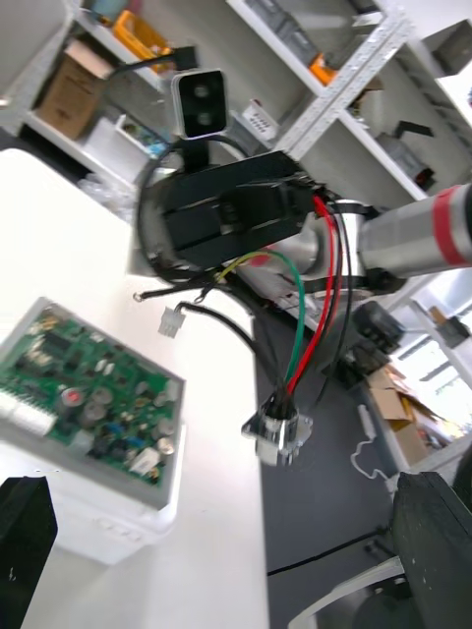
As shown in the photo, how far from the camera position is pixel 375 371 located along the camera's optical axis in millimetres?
3265

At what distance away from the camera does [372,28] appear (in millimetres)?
2372

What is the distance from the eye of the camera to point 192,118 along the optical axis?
0.869 ft

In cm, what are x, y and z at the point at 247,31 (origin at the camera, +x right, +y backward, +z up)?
(9.7, -253.3, 187.1)

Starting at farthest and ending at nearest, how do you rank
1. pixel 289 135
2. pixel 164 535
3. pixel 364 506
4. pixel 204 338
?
pixel 289 135, pixel 364 506, pixel 204 338, pixel 164 535

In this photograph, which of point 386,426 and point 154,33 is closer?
point 154,33

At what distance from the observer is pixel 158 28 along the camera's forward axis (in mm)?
2536

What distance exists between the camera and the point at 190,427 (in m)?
0.639

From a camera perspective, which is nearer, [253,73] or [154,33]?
[154,33]

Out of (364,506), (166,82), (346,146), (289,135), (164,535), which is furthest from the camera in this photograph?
(346,146)

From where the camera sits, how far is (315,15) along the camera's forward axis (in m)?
2.458

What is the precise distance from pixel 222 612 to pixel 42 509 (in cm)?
48.0

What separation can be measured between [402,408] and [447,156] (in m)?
2.003

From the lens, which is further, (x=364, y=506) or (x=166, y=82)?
(x=364, y=506)

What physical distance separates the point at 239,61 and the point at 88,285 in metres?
2.568

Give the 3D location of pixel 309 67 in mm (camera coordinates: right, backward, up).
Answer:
(474, -2367, 1526)

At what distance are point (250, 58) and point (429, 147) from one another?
4.771ft

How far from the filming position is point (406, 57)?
242.3cm

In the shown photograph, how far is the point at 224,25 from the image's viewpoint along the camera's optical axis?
2.517 m

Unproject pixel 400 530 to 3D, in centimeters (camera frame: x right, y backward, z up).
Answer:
(4.6, -10.4, -6.0)

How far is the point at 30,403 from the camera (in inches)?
12.35

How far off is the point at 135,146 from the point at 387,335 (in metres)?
2.294

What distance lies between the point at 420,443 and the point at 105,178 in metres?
3.065
